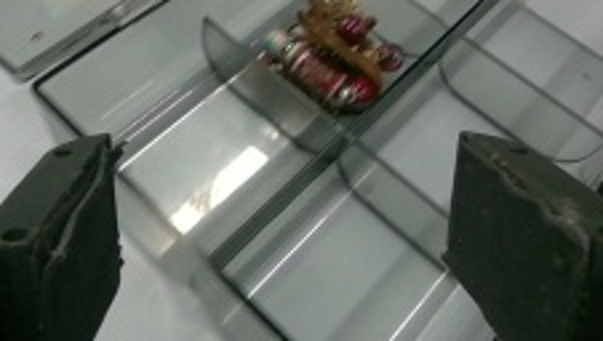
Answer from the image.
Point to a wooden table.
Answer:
There isn't a wooden table in this view.
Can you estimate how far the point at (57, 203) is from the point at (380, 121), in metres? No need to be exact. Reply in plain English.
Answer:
From the point at (380, 121) to the point at (57, 203) it is 0.15 meters.
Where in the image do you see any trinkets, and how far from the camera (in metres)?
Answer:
(326, 51), 0.18 meters
